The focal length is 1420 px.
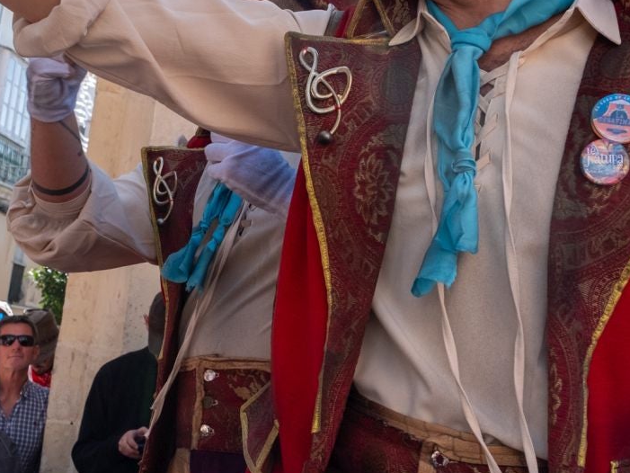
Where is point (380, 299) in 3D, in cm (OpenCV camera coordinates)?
(10, 10, 216)

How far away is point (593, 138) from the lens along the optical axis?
2.10m

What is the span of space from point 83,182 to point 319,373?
149 centimetres

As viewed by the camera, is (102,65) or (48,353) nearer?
(102,65)

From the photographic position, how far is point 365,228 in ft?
6.90

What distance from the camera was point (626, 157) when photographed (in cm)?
208

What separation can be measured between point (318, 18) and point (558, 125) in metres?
0.46

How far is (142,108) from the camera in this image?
582 centimetres

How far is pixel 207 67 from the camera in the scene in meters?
2.12

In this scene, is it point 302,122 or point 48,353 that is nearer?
point 302,122

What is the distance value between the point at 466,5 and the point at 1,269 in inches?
1347

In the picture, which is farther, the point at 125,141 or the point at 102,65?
the point at 125,141

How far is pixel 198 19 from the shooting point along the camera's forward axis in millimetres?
2078

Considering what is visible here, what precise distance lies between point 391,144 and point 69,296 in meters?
3.90

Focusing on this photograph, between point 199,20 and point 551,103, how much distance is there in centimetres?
56

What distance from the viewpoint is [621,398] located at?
2.03m

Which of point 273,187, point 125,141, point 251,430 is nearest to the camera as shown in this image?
point 251,430

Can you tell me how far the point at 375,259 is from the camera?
209cm

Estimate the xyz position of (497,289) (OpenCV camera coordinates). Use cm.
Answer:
(27, 8, 211)

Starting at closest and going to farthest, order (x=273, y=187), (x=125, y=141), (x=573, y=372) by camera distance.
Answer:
(x=573, y=372) → (x=273, y=187) → (x=125, y=141)

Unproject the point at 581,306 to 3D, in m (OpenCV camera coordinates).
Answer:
(0.38, 0.10, 2.01)

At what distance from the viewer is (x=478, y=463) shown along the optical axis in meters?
2.04

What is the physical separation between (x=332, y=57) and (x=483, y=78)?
9.5 inches
